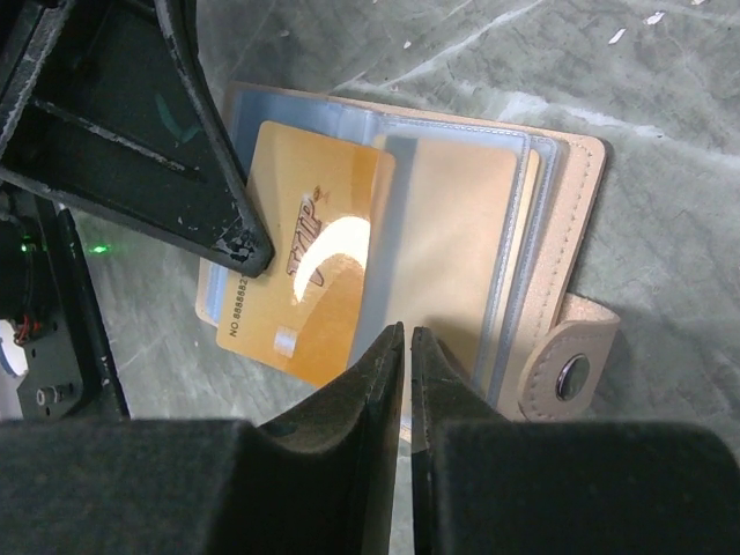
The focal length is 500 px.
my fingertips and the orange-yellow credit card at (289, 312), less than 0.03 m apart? nope
